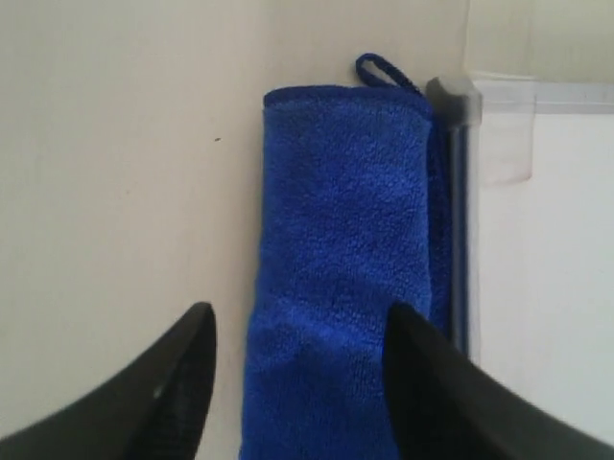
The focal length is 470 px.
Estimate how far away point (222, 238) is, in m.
0.197
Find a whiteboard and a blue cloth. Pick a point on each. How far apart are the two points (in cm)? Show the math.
Whiteboard: at (548, 241), depth ≈ 21.4 cm
Blue cloth: at (335, 211), depth ≈ 16.5 cm
Gap in the image plane ≈ 9.9 cm
Depth gap = 21.4 − 16.5 = 4.9 cm
Total distance = √(gap in the image plane² + depth gap²) = √(9.9² + 4.9²) = 11.0 cm
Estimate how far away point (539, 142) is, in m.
0.214
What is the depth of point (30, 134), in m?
0.187
